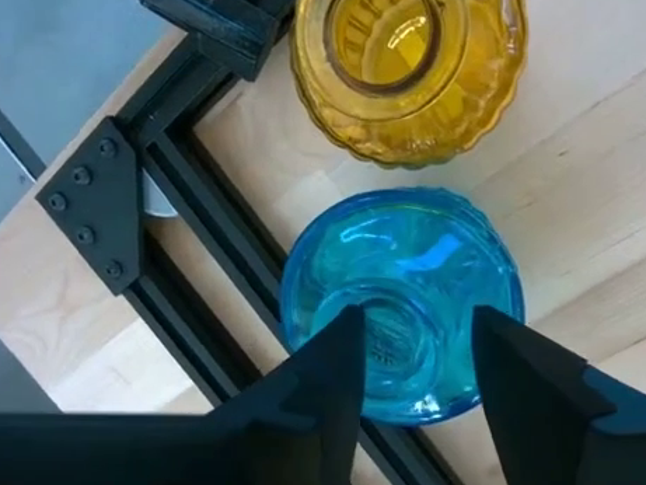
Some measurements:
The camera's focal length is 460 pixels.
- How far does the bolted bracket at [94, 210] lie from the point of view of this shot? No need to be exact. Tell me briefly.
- Roughly 219 millimeters from the viewpoint.
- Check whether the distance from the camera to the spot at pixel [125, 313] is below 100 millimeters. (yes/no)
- no
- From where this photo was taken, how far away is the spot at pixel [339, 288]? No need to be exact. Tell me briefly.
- Looks like 123 millimeters.
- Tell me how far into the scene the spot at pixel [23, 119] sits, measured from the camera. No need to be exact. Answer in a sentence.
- Its depth is about 1311 millimeters.
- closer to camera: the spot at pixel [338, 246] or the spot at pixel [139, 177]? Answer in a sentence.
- That would be the spot at pixel [338, 246].
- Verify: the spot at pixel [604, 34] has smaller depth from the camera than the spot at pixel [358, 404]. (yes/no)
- no
